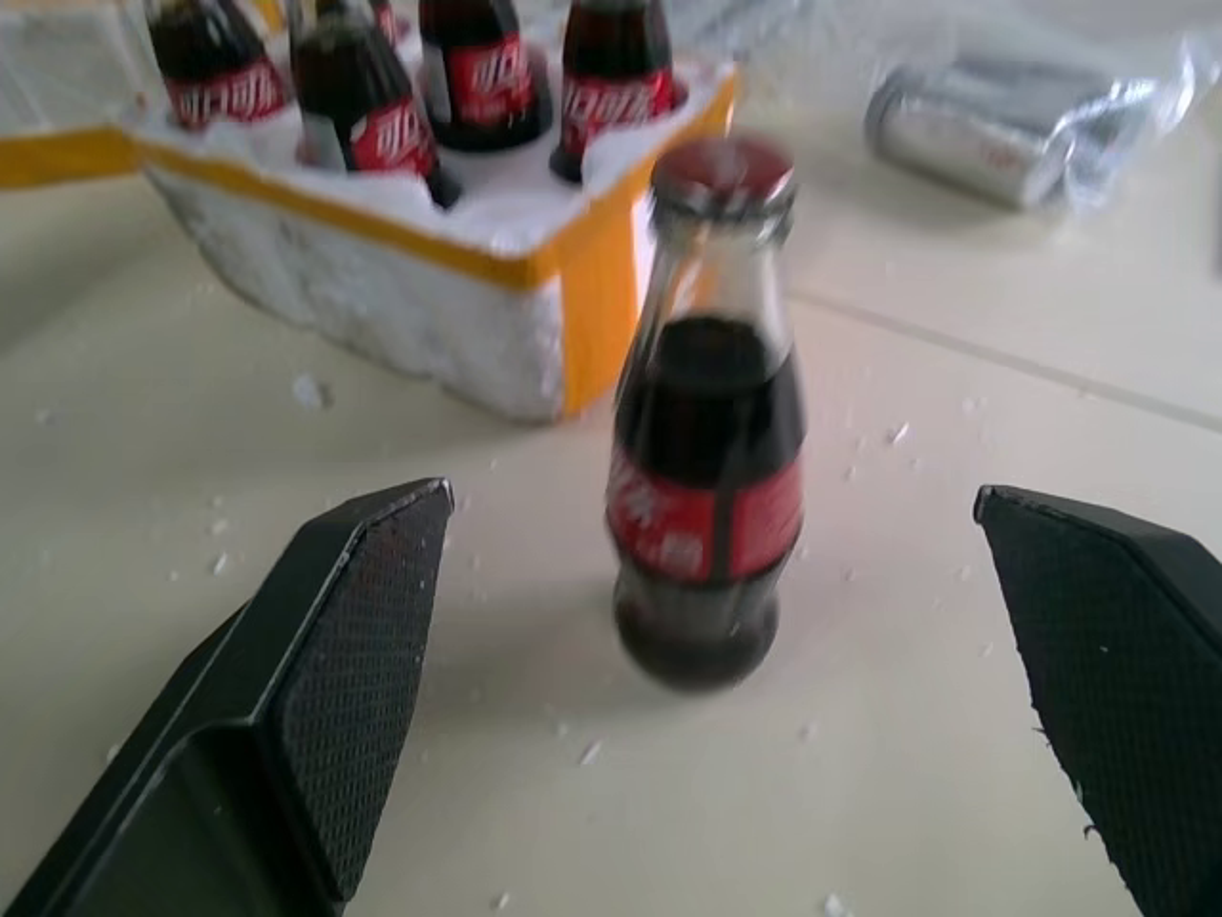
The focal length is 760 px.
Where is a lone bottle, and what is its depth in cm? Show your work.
Position in the image: (711, 421)
Endpoints: (617, 407), (804, 415)
Apparent size = √((804 − 617)² + (415 − 407)²) = 187 px
True size ≈ 4.5 cm
Depth = focal length × true size / apparent size = 760 × 4.5 / 187 = 18.3 cm
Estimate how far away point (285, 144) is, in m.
0.316
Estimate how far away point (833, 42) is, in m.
0.462
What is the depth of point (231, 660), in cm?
6.1
